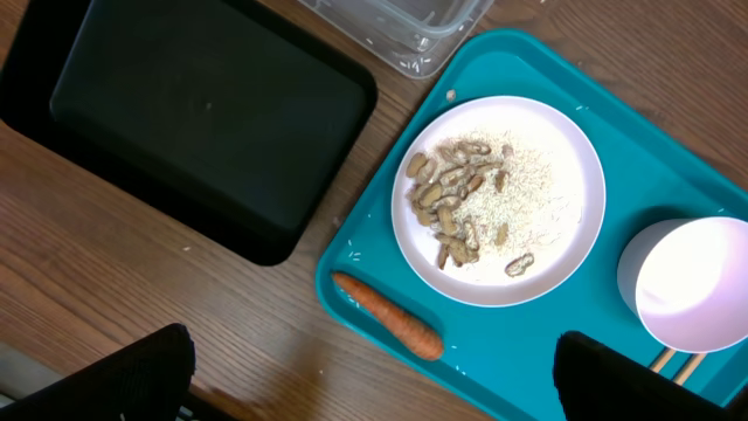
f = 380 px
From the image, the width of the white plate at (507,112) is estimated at 7.4 inches.
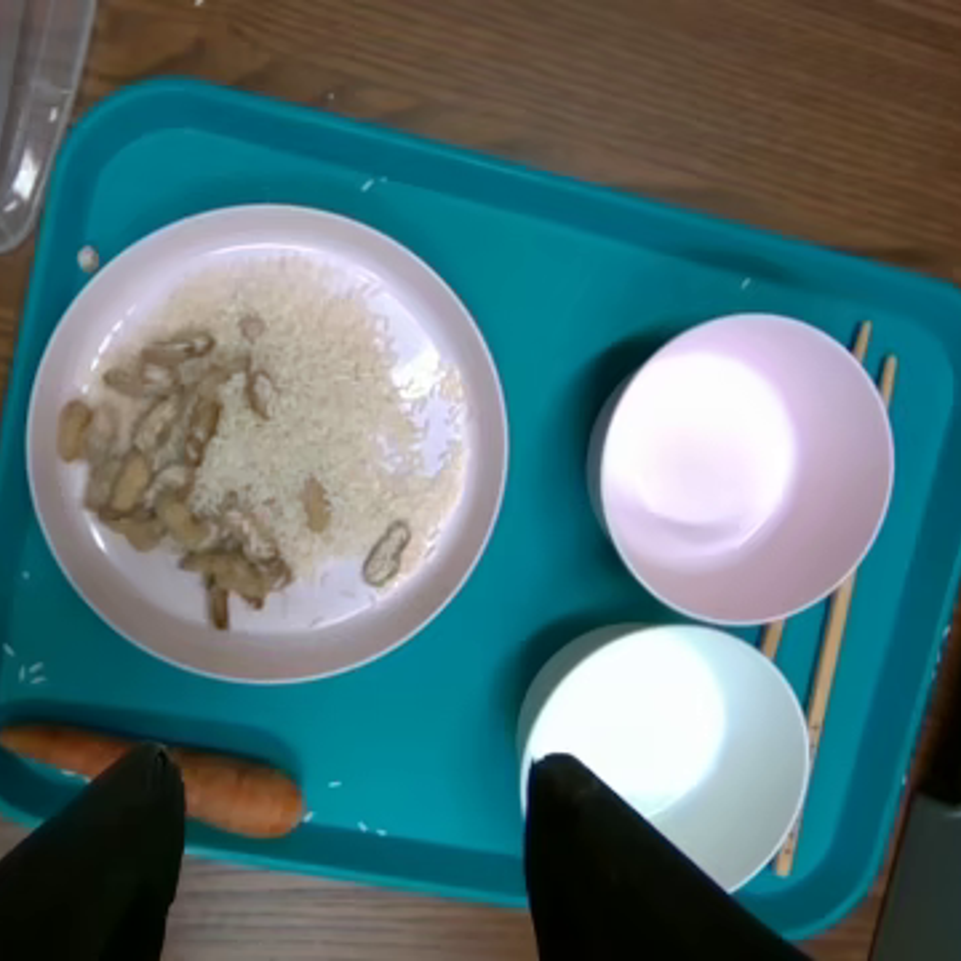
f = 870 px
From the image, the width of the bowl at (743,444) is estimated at 4.6 inches.
